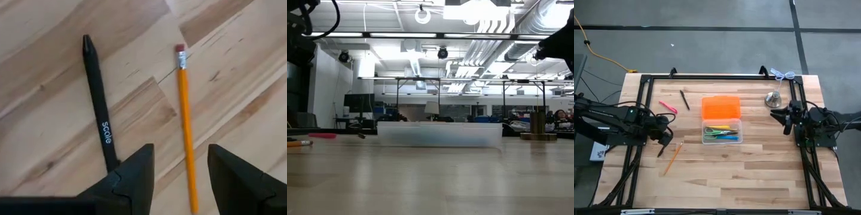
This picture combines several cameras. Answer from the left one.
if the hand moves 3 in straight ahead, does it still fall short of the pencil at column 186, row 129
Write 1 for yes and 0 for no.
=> 1
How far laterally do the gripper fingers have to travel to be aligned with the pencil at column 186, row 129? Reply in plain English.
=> The left-right offset of the pencil at column 186, row 129 with respect to the end effector is 10 mm to the right.
